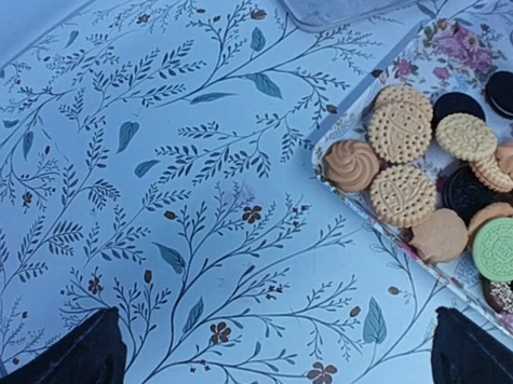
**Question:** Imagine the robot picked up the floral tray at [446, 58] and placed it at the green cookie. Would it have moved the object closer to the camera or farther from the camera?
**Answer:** Closer.

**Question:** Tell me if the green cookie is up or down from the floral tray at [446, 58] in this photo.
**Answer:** Down.

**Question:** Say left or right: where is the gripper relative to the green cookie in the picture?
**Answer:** Left.

